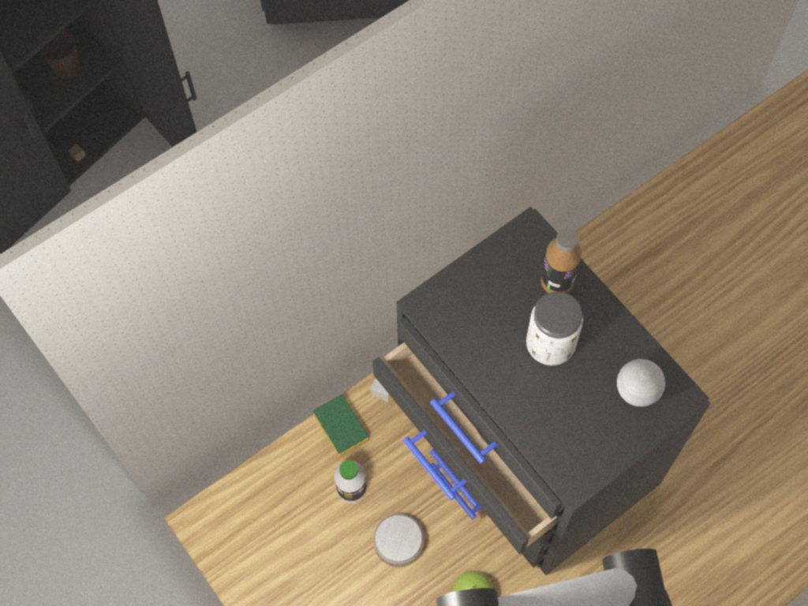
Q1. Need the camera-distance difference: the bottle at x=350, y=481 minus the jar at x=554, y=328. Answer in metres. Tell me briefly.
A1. Looks like 0.37 metres.

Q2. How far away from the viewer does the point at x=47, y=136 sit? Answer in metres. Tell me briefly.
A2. Around 3.30 metres.

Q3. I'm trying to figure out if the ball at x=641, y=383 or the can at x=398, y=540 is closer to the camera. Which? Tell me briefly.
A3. The ball is in front.

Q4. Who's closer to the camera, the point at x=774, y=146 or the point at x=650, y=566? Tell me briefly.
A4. It's the point at x=650, y=566.

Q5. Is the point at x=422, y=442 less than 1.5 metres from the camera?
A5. Nope

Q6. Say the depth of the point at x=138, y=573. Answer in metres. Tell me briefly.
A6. Close to 2.95 metres.

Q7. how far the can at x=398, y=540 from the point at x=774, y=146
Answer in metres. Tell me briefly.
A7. Somewhere around 1.06 metres.

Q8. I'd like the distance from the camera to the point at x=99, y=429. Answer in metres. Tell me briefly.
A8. Close to 2.49 metres.

